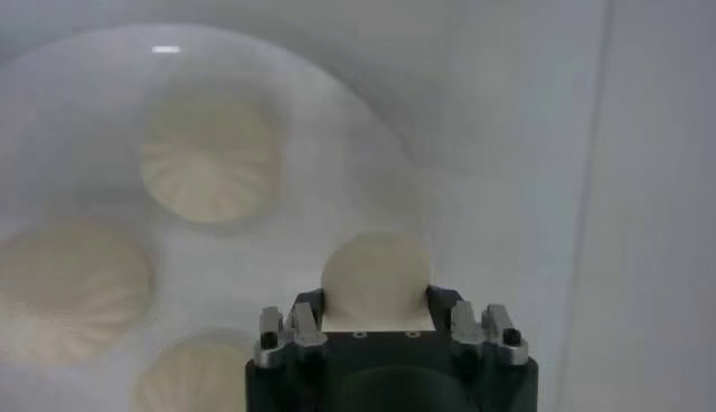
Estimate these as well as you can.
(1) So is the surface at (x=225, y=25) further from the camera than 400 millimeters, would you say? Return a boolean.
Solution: false
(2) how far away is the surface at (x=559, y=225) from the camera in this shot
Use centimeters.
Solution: 36.8
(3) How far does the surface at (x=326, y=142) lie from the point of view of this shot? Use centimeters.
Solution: 26.5
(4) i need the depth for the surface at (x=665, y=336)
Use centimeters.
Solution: 43.2
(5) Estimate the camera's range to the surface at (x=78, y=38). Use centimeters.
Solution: 19.4
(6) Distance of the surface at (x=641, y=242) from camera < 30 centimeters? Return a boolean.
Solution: false
